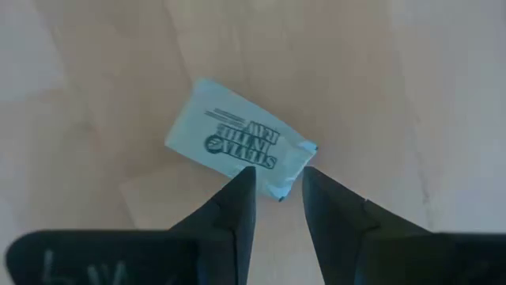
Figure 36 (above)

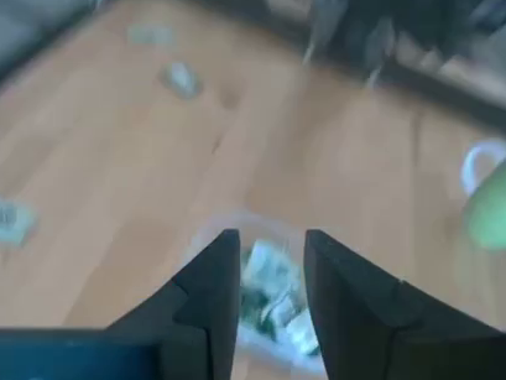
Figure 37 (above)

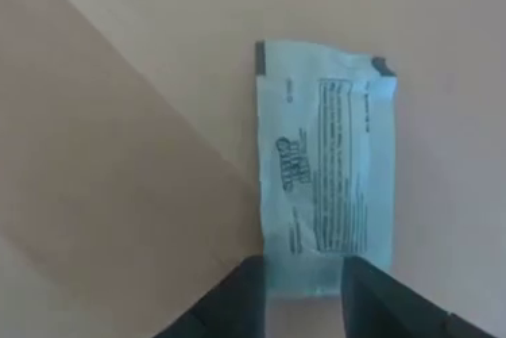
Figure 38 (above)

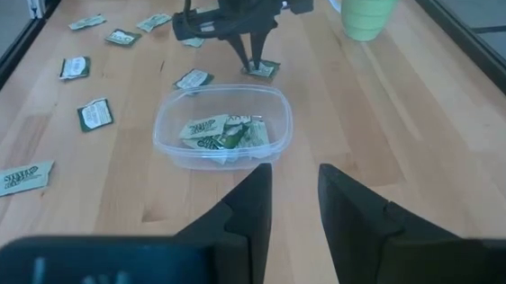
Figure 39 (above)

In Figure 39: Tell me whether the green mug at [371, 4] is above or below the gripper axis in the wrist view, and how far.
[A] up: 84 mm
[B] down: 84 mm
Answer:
A
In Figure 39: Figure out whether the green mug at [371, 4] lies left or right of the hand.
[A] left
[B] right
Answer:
B
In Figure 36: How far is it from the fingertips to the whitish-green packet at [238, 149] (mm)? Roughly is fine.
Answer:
24 mm
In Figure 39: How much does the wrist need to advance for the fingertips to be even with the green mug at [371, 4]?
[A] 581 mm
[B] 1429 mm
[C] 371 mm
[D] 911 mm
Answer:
C
